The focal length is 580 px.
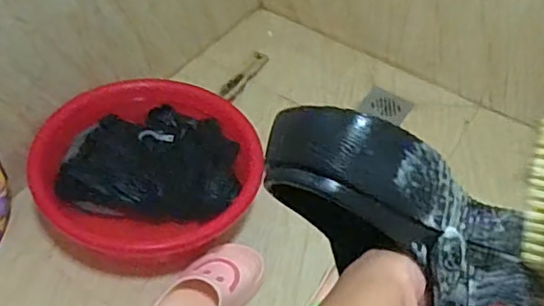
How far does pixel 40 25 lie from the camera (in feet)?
2.756

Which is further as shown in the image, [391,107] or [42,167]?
[391,107]

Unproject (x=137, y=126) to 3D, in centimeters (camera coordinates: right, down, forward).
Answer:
(-22.9, -4.6, 98.0)

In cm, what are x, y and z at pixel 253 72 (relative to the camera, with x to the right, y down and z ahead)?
(-3.9, -17.2, 124.3)

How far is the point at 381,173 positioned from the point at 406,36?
996 mm

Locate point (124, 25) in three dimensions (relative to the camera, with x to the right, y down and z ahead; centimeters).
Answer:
(-25.9, -22.4, 100.9)

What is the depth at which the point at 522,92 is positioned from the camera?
1180 millimetres

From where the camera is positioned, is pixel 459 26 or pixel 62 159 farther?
pixel 459 26

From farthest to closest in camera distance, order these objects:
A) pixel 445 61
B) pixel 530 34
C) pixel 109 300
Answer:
pixel 445 61 > pixel 530 34 > pixel 109 300

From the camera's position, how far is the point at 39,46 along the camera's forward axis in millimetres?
856

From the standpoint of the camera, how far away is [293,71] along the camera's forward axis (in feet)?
4.197

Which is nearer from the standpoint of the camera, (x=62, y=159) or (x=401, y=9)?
(x=62, y=159)

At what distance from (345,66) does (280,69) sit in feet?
0.511

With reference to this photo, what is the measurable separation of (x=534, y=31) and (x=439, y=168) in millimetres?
930

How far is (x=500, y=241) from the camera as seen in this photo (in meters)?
0.334

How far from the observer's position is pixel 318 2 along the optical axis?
1.334 metres

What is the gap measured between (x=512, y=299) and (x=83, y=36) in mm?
786

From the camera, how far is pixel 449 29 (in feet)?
3.913

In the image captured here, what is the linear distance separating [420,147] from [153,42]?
0.883 meters

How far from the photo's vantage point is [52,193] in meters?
0.898

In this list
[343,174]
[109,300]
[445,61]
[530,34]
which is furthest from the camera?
[445,61]

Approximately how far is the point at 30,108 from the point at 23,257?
0.235 metres

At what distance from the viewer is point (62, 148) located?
3.038 feet
